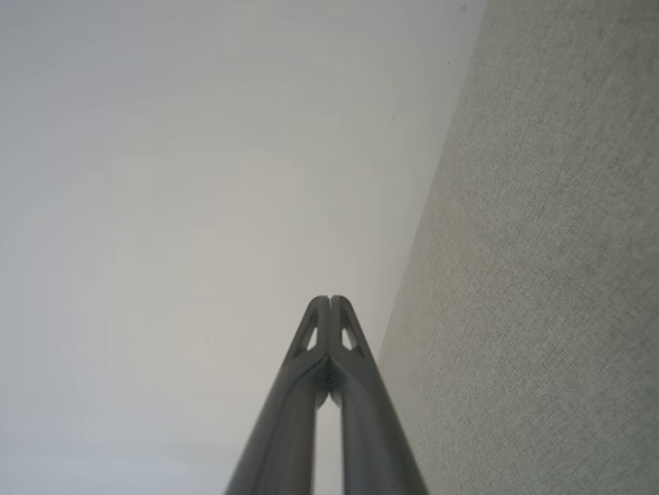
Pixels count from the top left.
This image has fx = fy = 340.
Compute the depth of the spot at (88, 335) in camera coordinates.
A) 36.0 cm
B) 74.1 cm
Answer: B
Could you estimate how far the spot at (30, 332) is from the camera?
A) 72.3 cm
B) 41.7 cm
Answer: A
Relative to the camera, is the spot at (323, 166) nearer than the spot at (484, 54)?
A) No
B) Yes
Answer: A
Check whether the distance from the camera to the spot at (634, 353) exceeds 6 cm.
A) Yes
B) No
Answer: A
